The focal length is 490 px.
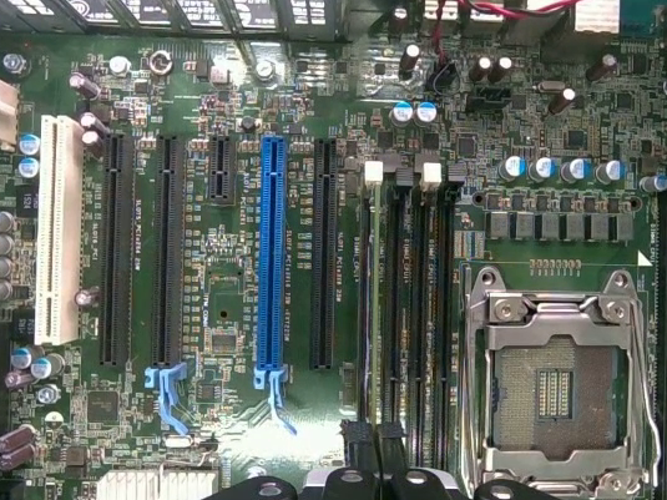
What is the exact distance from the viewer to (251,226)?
20.2cm

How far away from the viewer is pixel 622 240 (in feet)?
0.64

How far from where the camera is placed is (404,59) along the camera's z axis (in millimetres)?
196

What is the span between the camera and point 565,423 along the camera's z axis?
0.647 feet

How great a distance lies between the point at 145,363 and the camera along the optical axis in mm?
200

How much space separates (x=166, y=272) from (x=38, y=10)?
109mm

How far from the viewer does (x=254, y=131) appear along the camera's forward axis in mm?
203

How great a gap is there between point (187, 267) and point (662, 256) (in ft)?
0.65

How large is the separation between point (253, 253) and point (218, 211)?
0.074 ft

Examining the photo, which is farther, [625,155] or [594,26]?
[625,155]

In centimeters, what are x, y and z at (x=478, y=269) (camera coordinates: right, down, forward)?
(6.0, 0.8, 20.1)

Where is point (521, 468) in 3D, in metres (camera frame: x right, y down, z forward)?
(0.076, 0.088, 0.194)

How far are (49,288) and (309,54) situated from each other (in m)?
0.14

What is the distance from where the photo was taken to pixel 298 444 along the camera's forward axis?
0.20m

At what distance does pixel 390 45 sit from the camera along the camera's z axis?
0.20 metres

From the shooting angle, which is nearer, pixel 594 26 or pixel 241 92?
pixel 594 26

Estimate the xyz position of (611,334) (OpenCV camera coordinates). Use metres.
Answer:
(0.113, 0.034, 0.194)

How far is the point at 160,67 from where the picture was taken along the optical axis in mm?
203

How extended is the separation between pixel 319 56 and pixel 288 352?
0.12m

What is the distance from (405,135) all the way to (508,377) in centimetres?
10.8
